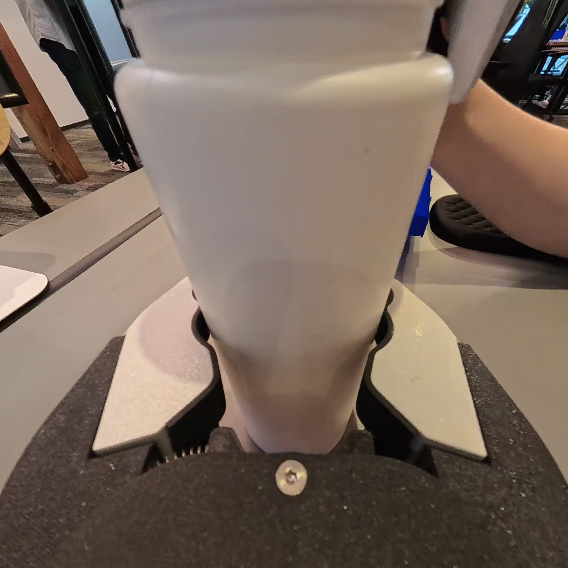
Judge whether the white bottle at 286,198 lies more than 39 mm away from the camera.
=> yep
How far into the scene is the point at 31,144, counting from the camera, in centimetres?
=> Estimated at 359.9 cm.
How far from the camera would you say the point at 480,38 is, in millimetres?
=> About 83 mm from the camera.
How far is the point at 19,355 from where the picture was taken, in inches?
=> Estimated at 9.1 in.
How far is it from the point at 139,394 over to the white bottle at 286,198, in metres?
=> That's roughly 0.061 m.
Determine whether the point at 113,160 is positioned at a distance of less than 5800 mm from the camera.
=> yep
